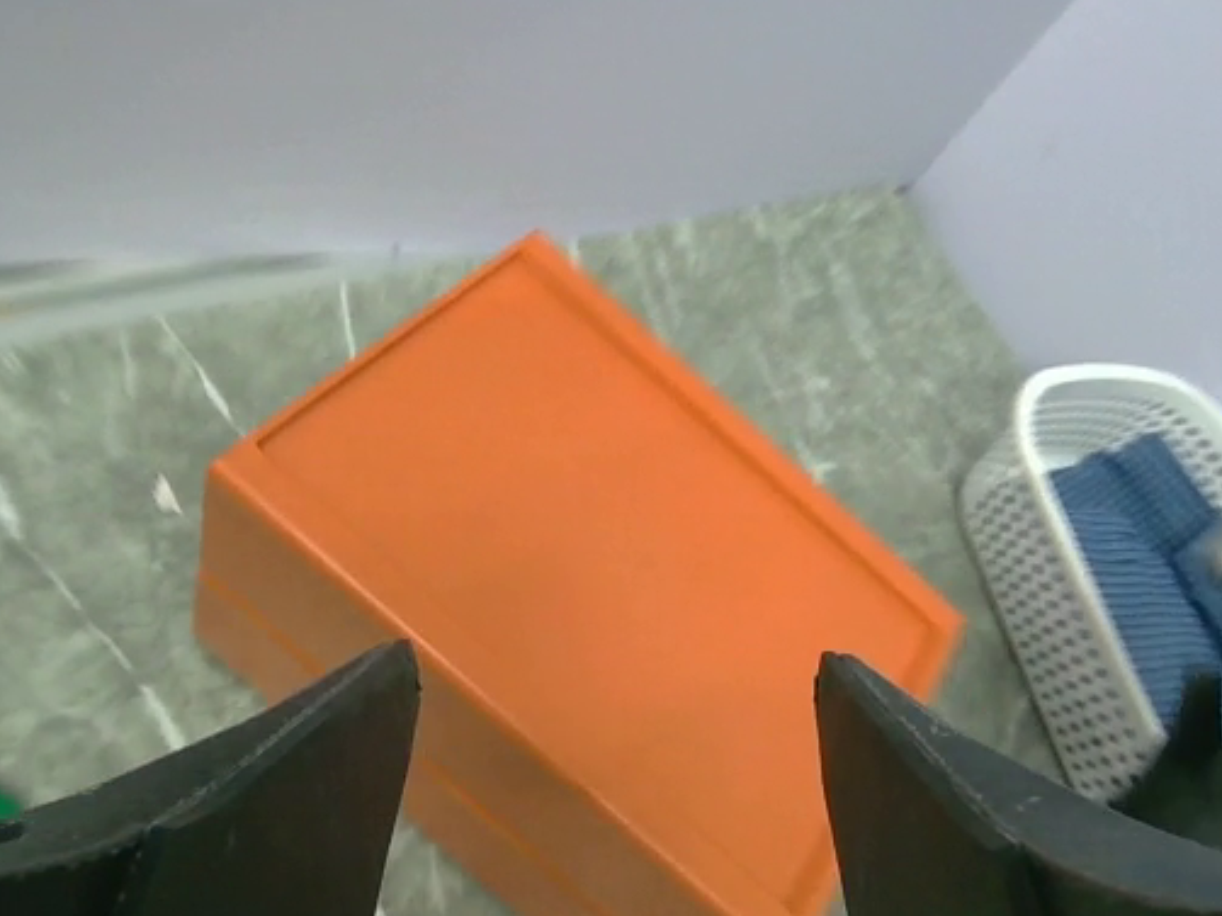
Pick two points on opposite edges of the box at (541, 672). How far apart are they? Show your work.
True span ≈ 20.4 cm
Opposite edges: (413, 818), (756, 430)
Span in pixels = sqrt((756 - 413)^2 + (818 - 430)^2) = 518 px
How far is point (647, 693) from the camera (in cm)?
30.6
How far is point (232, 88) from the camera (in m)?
0.39
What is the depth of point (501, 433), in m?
0.33
